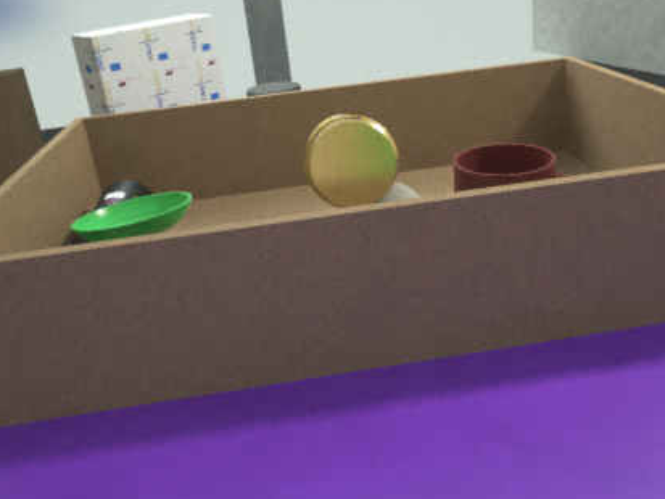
[request] Say how far the jar at (351, 161) is from pixel (443, 145).
[A] 73.2 cm
[B] 33.8 cm
[reply] [B]
[request] Can you tell me whether the jar at (351, 161) or the bowl at (132, 214) is closer to the camera?
[A] the jar
[B] the bowl
[reply] [A]
[request] Check whether the distance from the camera to pixel (443, 145) is below 40 cm.
[A] Yes
[B] No
[reply] [B]
[request] What is the Euclidean distance between pixel (495, 81) and the bowl at (132, 214)?
[A] 23.3 cm
[B] 172.0 cm
[C] 45.4 cm
[D] 88.4 cm
[reply] [C]
[request] Which one's nearer, pixel (425, 453) or pixel (150, 229)?
[A] pixel (150, 229)
[B] pixel (425, 453)
[reply] [B]
[request] Give me the range from the camera to pixel (495, 81).
[A] 78.1 cm
[B] 47.4 cm
[reply] [A]
[request] Give the depth of pixel (250, 107) relative to the camera.
[A] 38.1 cm
[B] 18.9 cm
[C] 9.4 cm
[D] 76.5 cm
[reply] [D]
